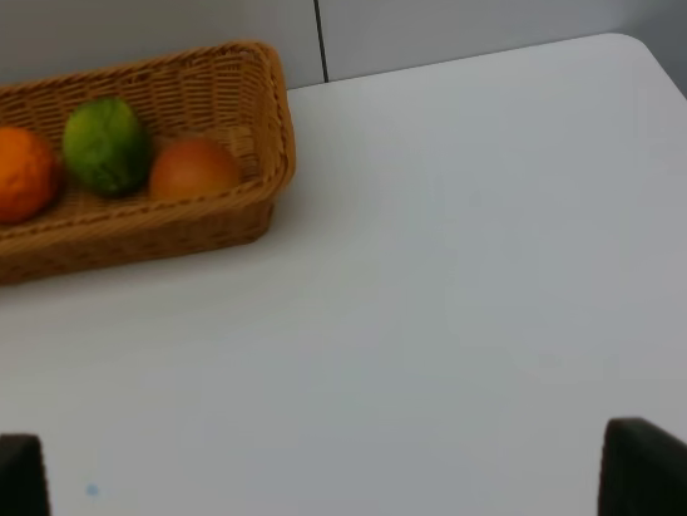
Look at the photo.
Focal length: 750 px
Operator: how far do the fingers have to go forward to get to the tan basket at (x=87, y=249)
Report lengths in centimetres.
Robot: about 39.1 cm
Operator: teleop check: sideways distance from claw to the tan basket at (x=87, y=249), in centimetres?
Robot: left: 14.7 cm
